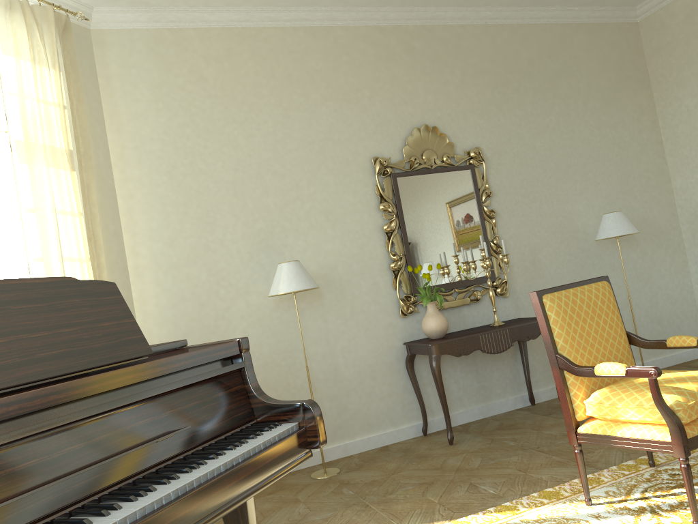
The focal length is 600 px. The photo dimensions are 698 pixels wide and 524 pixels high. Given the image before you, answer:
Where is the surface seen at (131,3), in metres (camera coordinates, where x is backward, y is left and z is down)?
(-4.41, 1.59, -1.88)

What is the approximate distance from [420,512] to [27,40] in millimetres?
3634

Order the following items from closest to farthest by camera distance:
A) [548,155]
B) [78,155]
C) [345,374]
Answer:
[78,155], [345,374], [548,155]

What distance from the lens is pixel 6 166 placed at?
13.0ft

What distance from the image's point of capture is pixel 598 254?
578cm

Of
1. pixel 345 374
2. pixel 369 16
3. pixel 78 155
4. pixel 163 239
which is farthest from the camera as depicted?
pixel 369 16

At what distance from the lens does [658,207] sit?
6.10m

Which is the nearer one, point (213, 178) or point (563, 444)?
point (563, 444)

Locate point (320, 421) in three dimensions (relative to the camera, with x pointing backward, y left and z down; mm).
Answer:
(-2037, 95, 536)

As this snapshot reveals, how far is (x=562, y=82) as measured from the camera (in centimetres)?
586

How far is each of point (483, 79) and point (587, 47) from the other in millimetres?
1304

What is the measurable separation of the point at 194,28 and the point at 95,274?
82.9 inches

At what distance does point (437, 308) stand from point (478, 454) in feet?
4.45

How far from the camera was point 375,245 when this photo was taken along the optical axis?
5020 millimetres

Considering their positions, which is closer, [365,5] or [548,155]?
[365,5]

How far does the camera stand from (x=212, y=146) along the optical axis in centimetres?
466

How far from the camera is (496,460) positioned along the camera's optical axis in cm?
397

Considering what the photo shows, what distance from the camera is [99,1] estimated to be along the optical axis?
14.1 ft

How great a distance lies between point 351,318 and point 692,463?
2.52 m

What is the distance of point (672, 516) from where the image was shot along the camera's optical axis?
2.71m

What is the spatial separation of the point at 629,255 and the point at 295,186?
133 inches

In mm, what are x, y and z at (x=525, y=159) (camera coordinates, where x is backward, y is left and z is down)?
(-5620, -1638, -947)

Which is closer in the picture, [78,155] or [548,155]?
[78,155]
